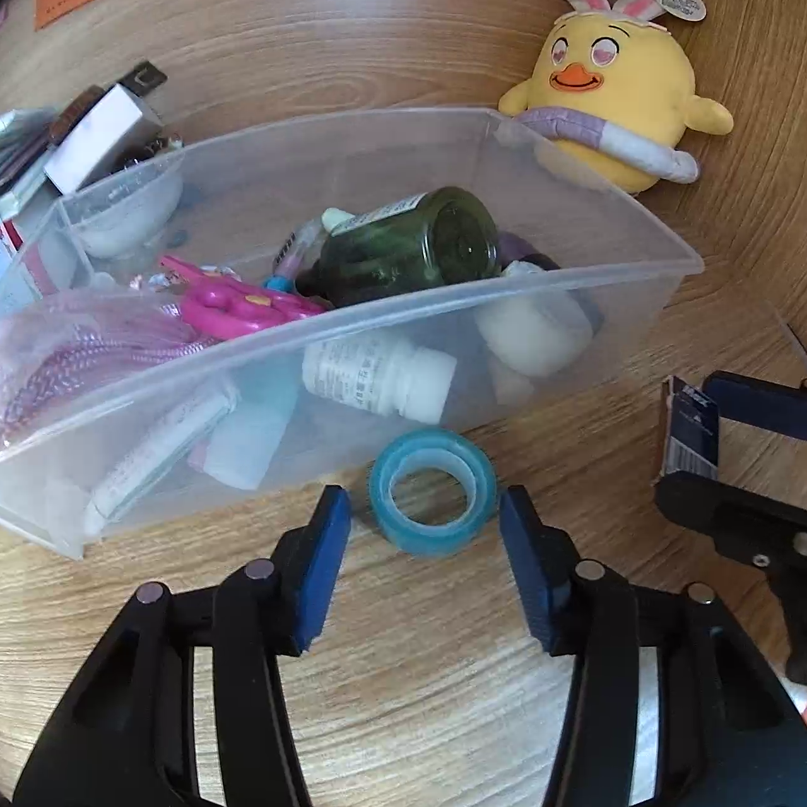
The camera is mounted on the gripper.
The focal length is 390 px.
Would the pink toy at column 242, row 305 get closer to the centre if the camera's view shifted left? Yes
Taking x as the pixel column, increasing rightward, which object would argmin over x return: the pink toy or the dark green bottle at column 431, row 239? The pink toy
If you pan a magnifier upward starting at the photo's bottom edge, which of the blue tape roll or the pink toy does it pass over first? The blue tape roll
